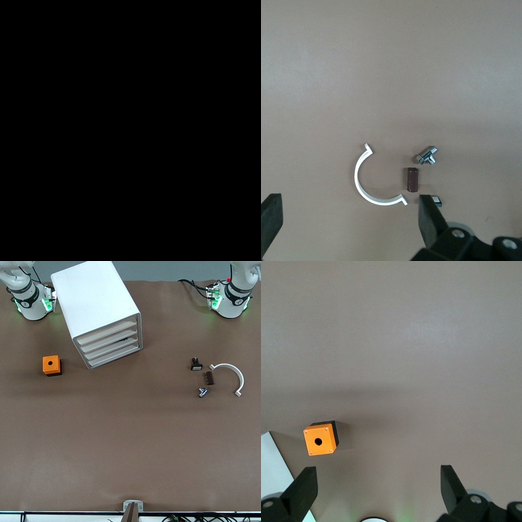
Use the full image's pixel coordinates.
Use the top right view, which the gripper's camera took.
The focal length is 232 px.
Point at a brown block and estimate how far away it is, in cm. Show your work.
Location: (412, 179)
Endpoints: (412, 192), (413, 167)
Size in the image = sqrt((413 - 412)^2 + (192 - 167)^2) = 25 px
True size ≈ 6.6 cm
Distance from the camera = focal length * true size / size in the image = 232 * 6.6 / 25 = 61.2 cm
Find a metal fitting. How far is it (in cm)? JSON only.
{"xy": [428, 155], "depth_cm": 61.8}
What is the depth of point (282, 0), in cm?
59.1
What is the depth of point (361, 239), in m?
0.662
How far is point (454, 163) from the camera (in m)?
0.641
